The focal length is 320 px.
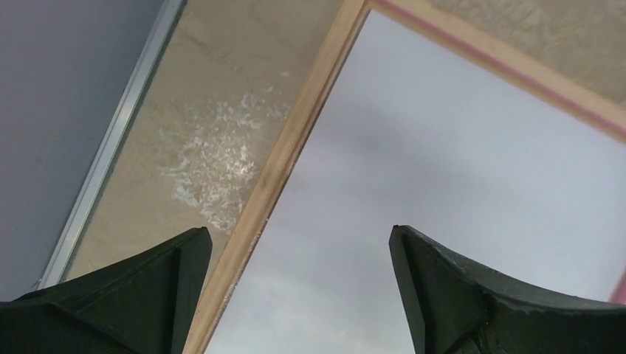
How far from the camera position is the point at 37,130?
21.6cm

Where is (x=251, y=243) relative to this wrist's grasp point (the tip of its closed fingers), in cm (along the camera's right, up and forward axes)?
(-4.8, -2.8, 11.7)

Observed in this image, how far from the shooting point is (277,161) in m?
0.261

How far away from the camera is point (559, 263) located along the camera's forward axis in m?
0.280

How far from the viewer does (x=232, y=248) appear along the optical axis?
0.265 metres

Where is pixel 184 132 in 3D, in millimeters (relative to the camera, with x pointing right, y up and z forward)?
(-108, 39, 258)

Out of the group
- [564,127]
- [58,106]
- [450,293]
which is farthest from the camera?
[564,127]

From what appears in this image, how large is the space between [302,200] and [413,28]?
0.170 meters

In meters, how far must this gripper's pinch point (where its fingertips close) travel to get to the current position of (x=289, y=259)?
0.128

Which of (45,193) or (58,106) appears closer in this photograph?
(58,106)

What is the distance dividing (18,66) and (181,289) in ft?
0.606

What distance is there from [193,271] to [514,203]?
0.875ft

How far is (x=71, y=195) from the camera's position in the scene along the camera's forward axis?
0.259 meters

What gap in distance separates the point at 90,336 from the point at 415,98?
0.256m

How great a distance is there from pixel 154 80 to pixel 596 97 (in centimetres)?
37.0

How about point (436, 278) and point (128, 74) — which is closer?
point (436, 278)

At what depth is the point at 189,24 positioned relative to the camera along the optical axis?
0.827ft

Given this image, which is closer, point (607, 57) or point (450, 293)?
point (450, 293)

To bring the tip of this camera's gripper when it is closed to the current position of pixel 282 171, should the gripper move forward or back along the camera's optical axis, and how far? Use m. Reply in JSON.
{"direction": "forward", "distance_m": 0.114}

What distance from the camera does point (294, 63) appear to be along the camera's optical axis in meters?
0.258

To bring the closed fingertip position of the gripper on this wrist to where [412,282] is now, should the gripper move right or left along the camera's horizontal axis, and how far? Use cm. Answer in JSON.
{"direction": "right", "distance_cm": 4.5}

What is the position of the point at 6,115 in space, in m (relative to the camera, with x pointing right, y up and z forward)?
(-0.192, 0.040, 0.194)

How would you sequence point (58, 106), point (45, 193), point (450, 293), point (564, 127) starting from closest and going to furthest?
1. point (450, 293)
2. point (58, 106)
3. point (45, 193)
4. point (564, 127)

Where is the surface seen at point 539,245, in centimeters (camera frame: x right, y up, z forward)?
(19.6, -5.8, 27.8)

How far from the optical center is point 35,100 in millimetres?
206

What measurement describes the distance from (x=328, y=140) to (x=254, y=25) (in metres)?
0.110

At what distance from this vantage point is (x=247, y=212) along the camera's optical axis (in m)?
0.263
